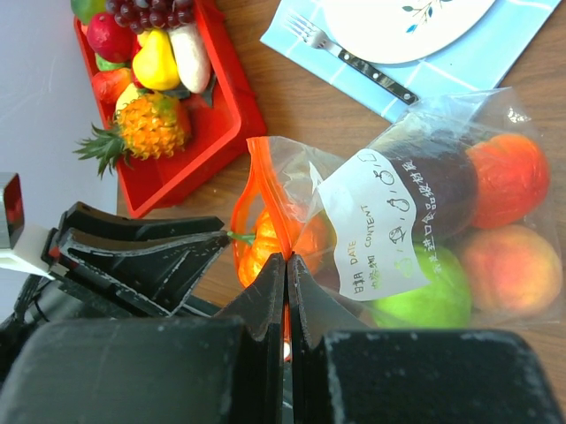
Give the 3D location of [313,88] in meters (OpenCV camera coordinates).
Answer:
(0.031, -0.171, 0.461)

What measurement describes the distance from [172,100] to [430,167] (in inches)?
17.78

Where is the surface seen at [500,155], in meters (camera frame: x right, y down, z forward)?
(0.153, -0.045, 0.252)

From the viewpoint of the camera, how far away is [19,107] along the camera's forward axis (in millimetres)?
616

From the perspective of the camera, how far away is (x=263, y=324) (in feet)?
0.247

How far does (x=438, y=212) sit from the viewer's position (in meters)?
0.205

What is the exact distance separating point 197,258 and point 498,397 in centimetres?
27.3

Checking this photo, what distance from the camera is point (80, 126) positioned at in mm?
696

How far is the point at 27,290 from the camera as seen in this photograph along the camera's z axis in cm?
25.9

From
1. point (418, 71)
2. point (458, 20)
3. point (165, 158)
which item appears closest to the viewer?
point (458, 20)

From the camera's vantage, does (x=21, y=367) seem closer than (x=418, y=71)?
Yes

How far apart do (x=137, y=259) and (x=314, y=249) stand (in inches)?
6.44

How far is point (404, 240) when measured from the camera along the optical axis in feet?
0.598

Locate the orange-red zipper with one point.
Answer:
(266,181)

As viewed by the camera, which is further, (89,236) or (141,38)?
(141,38)

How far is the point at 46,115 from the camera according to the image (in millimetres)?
649

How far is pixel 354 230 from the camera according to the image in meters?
0.169

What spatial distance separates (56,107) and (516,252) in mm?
775
